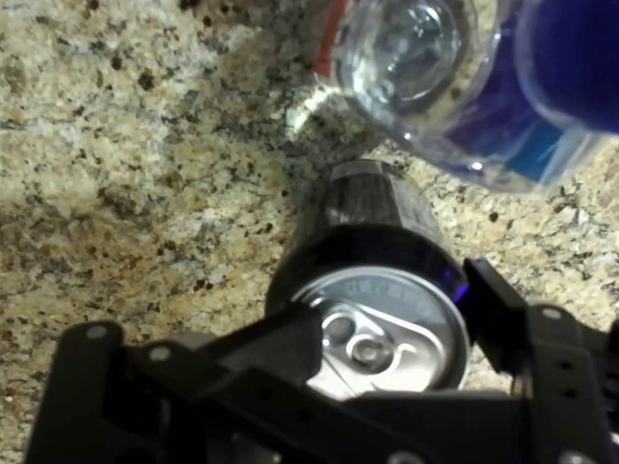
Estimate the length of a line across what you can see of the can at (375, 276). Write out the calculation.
True span: about 5.7 cm
Endpoints: (268, 287), (461, 268)
Span in the image = sqrt((461 - 268)^2 + (287 - 268)^2) = 194 px
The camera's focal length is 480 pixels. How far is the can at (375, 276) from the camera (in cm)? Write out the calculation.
Distance = focal length * true span / span in the image = 480 * 5.7 / 194 = 14.1 cm
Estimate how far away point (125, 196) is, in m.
0.243
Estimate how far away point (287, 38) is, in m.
0.220
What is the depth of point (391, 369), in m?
0.144
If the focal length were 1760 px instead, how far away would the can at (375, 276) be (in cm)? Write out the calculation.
Distance = focal length * true span / span in the image = 1760 * 5.7 / 194 = 51.7 cm
